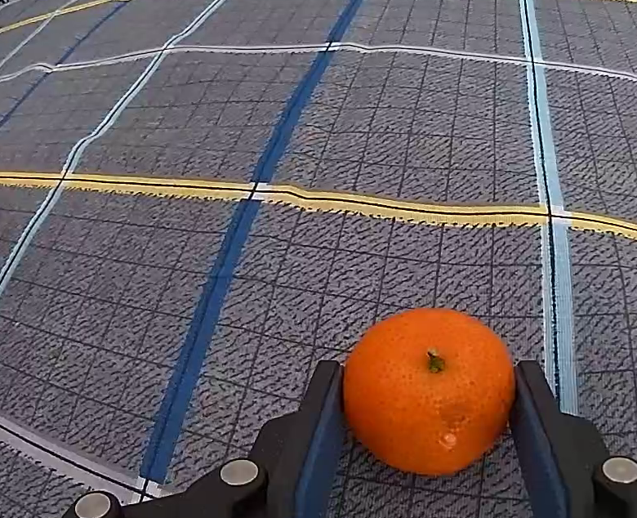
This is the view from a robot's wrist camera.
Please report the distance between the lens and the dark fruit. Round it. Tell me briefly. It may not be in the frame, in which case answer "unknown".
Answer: unknown
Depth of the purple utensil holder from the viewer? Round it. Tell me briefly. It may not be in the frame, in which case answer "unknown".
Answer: unknown
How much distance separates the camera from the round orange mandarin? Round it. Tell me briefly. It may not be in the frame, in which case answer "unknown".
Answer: From where the picture was taken, the round orange mandarin is about 4 inches away.
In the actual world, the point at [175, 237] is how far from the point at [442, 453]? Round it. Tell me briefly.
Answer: From the point at [175, 237] to the point at [442, 453] it is 5 inches.
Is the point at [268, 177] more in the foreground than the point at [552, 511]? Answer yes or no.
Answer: no
